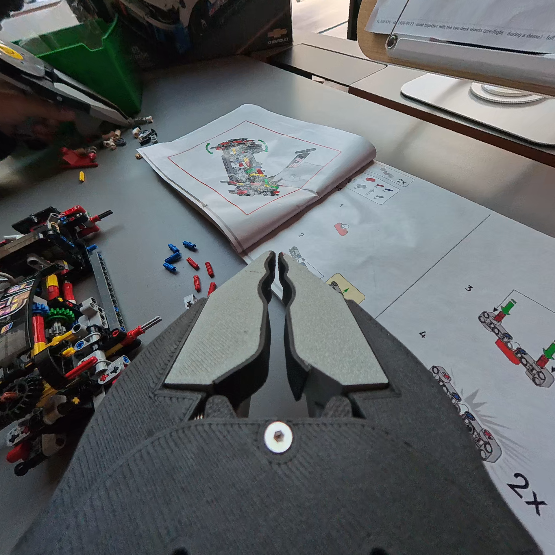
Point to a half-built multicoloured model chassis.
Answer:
(51, 315)

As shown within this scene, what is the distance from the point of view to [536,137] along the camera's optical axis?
0.805 feet

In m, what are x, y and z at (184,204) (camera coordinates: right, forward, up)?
(-0.111, 0.276, 0.086)

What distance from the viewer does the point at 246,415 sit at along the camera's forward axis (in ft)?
0.48

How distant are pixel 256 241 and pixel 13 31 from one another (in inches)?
22.26

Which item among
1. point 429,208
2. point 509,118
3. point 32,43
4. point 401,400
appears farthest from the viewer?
point 32,43

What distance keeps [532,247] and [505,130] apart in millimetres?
168

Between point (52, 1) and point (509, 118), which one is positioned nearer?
point (509, 118)

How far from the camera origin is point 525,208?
204 mm

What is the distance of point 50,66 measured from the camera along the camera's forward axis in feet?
1.12

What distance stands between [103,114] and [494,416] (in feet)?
1.88

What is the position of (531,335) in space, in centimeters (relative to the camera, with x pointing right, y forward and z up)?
(16.4, 15.0, -3.7)

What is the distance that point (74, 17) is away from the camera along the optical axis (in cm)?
44.2

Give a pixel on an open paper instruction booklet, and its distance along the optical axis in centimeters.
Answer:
(420, 255), 19.2 centimeters

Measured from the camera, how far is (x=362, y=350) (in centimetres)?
7.4

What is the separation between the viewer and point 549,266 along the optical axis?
17.2 cm

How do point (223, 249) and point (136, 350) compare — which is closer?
point (136, 350)

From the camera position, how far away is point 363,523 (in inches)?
1.54

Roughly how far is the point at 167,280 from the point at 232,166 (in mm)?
164
